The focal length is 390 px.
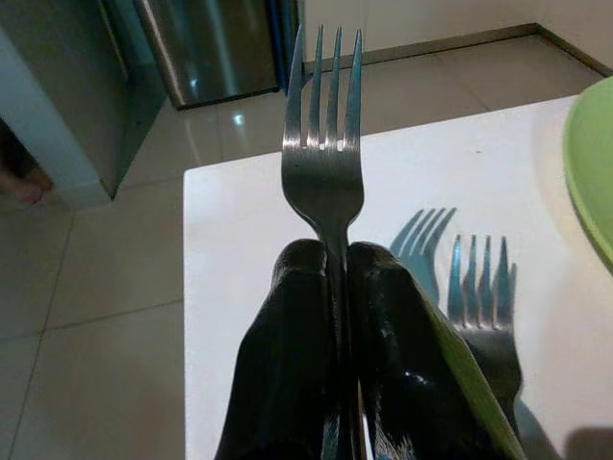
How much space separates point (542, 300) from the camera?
0.553 ft

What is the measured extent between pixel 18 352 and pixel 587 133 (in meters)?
1.176

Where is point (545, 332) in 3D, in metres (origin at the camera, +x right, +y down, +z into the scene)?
(0.098, 0.042, 0.159)

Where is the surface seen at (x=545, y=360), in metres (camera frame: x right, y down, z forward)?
(0.093, 0.051, 0.152)

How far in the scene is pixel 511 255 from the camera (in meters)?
0.185

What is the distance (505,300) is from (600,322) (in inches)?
1.40

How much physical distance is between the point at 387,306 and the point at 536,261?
0.147 meters

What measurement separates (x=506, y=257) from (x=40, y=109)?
121.2 cm

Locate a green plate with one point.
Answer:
(596, 163)

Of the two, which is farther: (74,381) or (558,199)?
(74,381)

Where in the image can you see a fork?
[323,177]

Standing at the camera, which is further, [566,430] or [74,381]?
[74,381]

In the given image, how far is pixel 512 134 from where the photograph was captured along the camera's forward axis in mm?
241

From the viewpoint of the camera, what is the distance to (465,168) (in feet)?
0.742

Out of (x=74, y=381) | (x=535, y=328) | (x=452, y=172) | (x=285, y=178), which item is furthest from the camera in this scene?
(x=74, y=381)

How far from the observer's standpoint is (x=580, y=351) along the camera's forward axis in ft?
0.501

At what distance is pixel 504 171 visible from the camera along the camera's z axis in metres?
0.221

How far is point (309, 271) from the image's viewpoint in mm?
76

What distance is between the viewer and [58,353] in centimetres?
93.3
